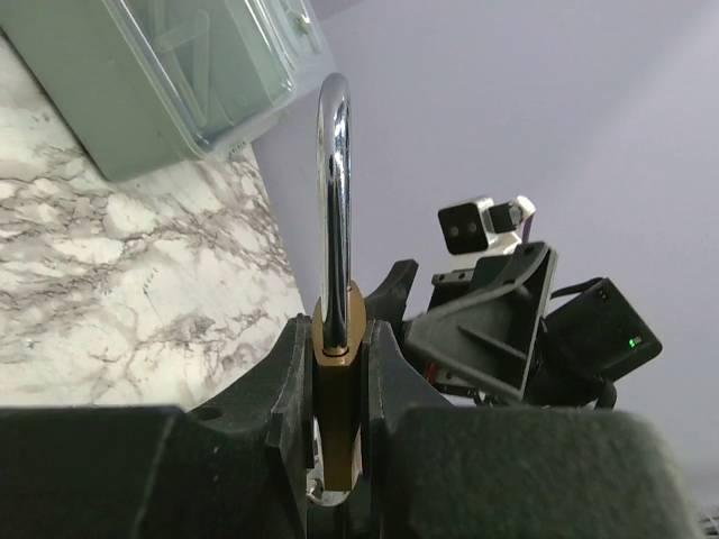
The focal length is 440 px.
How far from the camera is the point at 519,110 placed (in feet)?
2.444

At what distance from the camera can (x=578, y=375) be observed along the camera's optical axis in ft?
1.105

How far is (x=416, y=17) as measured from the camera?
795 millimetres

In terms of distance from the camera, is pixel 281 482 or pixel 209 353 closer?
pixel 281 482

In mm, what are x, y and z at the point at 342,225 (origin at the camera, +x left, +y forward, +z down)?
(5, 103, -12)

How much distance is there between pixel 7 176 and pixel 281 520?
0.387m

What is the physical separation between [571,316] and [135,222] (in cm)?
42.3

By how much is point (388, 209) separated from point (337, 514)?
1.666ft

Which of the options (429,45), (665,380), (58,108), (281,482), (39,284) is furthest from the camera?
(429,45)

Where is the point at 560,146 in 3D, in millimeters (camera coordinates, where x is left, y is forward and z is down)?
(-327, 727, -213)

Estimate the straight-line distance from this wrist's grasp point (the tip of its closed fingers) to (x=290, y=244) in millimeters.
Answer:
719

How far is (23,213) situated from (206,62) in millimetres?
192

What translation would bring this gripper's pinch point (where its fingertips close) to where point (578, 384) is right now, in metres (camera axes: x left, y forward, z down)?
(-0.176, 0.195, 0.068)

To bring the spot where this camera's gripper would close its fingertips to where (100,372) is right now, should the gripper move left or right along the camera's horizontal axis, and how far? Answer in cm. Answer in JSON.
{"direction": "left", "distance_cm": 20.7}

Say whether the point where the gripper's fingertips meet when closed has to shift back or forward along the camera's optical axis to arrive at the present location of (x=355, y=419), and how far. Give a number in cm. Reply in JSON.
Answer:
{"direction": "back", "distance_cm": 3.0}

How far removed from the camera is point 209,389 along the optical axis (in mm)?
478

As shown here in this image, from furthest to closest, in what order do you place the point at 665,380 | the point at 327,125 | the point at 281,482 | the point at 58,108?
the point at 665,380 > the point at 58,108 > the point at 327,125 > the point at 281,482

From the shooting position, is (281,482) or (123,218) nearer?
(281,482)

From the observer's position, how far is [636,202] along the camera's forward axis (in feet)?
2.284

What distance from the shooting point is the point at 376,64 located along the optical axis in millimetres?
816

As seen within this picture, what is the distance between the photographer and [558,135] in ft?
2.384

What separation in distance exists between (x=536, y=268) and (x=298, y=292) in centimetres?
58.9

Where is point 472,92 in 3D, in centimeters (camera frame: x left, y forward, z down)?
(-19.1, 76.8, -31.9)

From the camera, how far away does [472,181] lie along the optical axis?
0.769 metres

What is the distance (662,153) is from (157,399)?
0.778 meters

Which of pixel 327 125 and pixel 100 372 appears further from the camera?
pixel 100 372

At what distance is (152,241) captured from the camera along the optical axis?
0.472 meters
